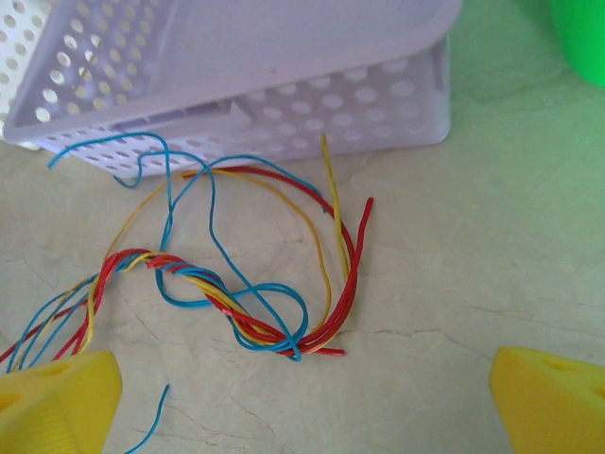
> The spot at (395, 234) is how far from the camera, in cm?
It's 18.4 cm away.
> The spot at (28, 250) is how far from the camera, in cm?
It's 31.6 cm away.
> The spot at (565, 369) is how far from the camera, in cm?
It's 7.6 cm away.
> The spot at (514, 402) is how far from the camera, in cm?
It's 8.5 cm away.
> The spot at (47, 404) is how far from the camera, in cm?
It's 7.0 cm away.
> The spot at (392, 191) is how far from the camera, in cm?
It's 19.2 cm away.
